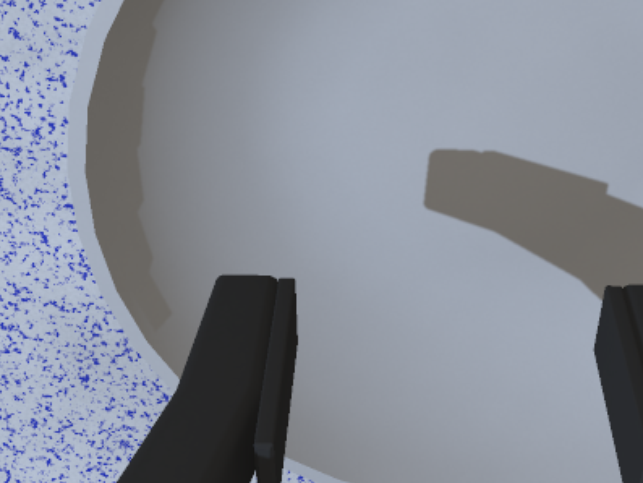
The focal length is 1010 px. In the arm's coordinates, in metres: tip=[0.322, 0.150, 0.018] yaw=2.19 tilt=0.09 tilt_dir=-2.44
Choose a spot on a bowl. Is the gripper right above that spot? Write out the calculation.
Bowl: at (520, 109)
Going straight down, the gripper lands at: (438, 153)
Gap right in the image ≈ 0.016 m
Gap up in the image ≈ 0.010 m
Image right, in the arm's axes = (cos(yaw), sin(yaw)) = (cos(2.19), sin(2.19)) = (-0.580, 0.814)
Image up, in the arm's axes = (-sin(yaw), cos(yaw)) = (-0.814, -0.580)
Move = gap right · image right + gap up · image up = 0.016 · (-0.580, 0.814) + 0.010 · (-0.814, -0.580) = (-0.017, 0.007) m
Goal = tip + move = (0.322, 0.150) + (-0.017, 0.007) = (0.305, 0.157) m
Distance to move = √((-0.017)² + 0.007²) = 0.018 m
Lined up (within 0.02 m)? 0.018 < 0.02, so yes
